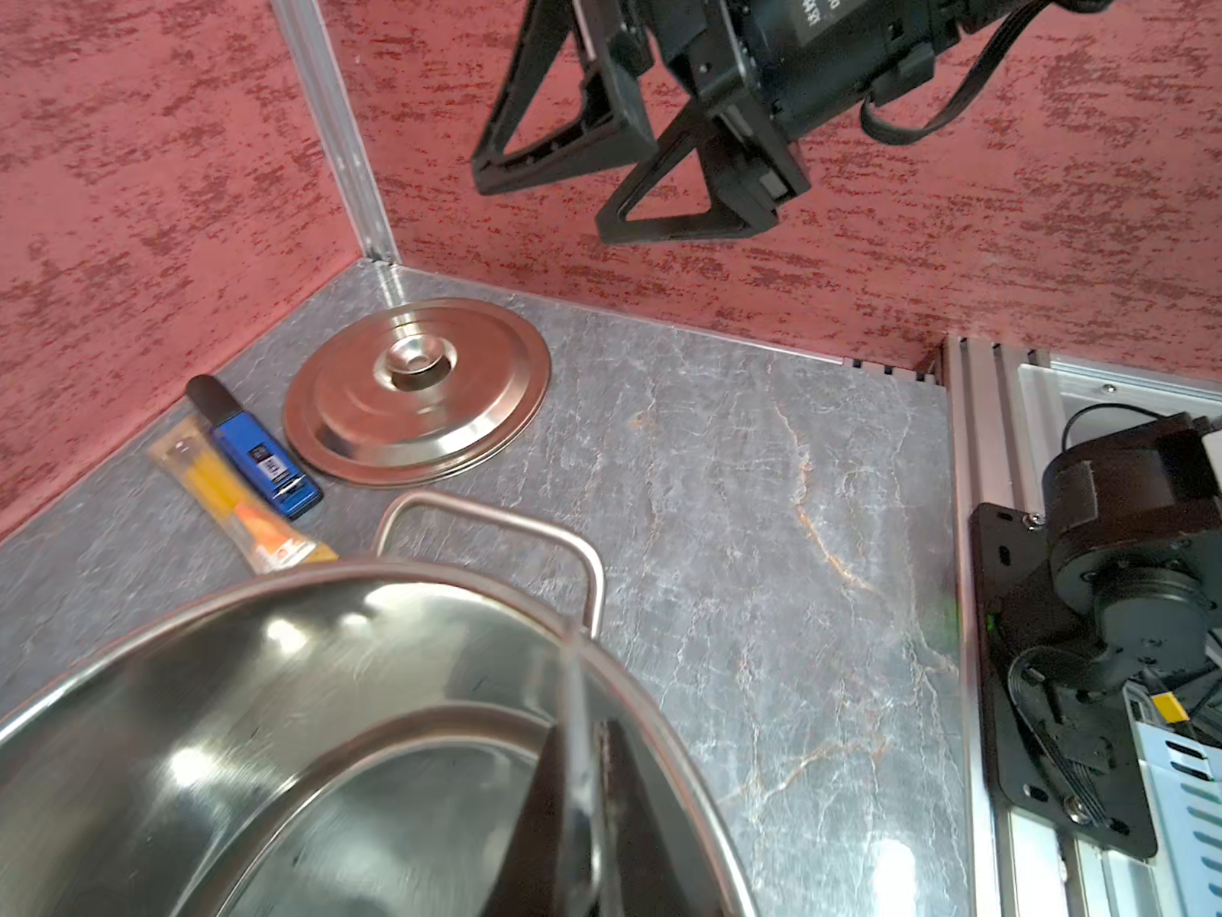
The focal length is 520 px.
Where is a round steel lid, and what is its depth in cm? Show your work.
Location: (421, 387)
Edge pixels: (285, 429), (549, 357)
Size in the image = √((549 - 285)² + (429 - 357)²) = 274 px
True size ≈ 26.0 cm
Depth = focal length · true size / size in the image = 520 · 26.0 / 274 = 49.3 cm
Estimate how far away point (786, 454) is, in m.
0.444
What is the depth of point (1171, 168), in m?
0.389
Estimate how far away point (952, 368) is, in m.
0.501
